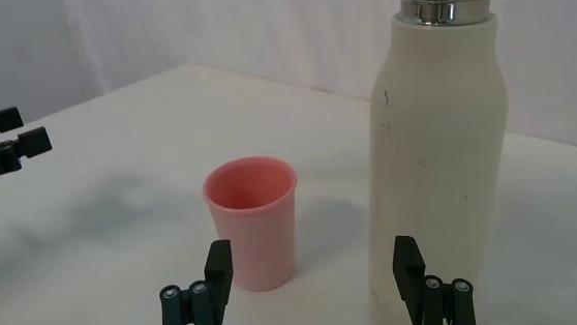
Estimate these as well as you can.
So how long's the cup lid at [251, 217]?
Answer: 4 inches.
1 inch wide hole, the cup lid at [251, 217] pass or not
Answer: Nope.
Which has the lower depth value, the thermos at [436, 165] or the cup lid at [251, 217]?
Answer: The thermos.
